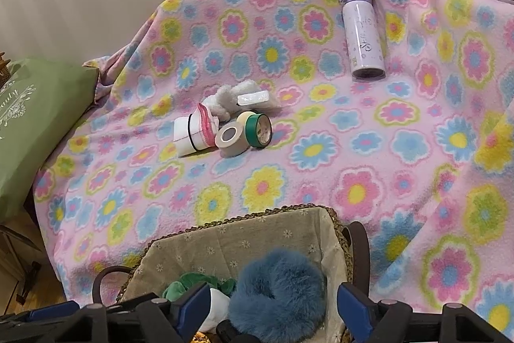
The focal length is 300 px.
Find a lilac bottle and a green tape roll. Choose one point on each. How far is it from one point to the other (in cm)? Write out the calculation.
Lilac bottle: pixel (362, 36), depth: about 45.1 cm
Green tape roll: pixel (258, 124), depth: about 40.8 cm
Difference in the image plane: about 26.2 cm
Depth difference = 45.1 - 40.8 = 4.3 cm
Straight-line distance = sqrt(difference in the image plane^2 + depth difference^2) = sqrt(26.2^2 + 4.3^2) = 26.6 cm
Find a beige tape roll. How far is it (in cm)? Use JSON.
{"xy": [231, 141], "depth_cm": 41.9}
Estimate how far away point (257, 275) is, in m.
0.318
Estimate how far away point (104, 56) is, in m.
0.621
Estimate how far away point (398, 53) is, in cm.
44.9
